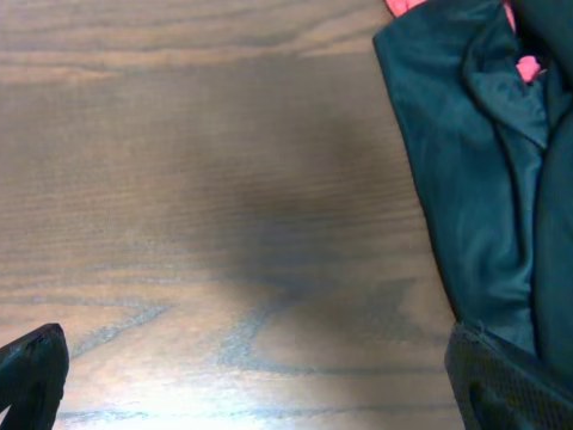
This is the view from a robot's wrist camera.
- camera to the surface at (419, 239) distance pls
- 0.269 meters
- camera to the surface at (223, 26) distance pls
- 0.312 meters
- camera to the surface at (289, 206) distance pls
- 0.269 meters
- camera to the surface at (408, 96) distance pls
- 0.292 meters
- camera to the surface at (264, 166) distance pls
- 0.277 meters
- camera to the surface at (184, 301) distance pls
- 0.244 meters
